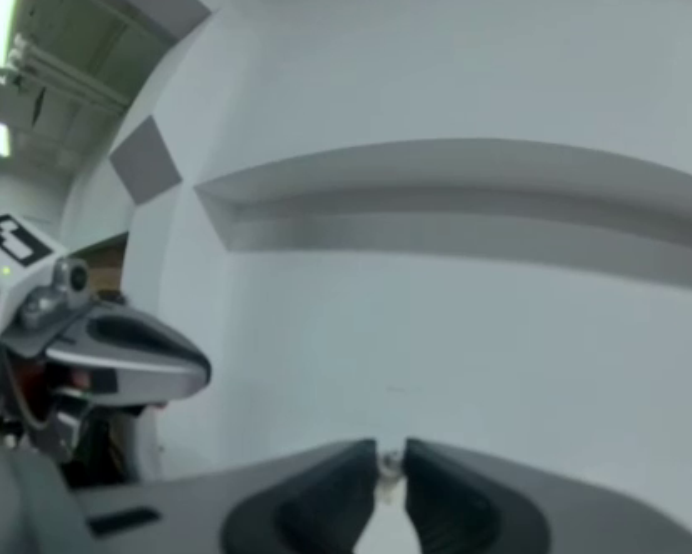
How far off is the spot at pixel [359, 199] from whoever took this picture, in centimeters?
I'd say 59.5 centimeters.
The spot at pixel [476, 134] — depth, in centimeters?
The spot at pixel [476, 134] sits about 33.2 centimeters away.
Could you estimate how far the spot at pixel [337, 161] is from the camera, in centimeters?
About 48.5 centimeters.
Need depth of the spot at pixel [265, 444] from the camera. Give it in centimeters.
About 60.6 centimeters.
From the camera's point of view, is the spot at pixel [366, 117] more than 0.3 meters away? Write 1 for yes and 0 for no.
1
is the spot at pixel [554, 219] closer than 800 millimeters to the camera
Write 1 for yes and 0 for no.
1
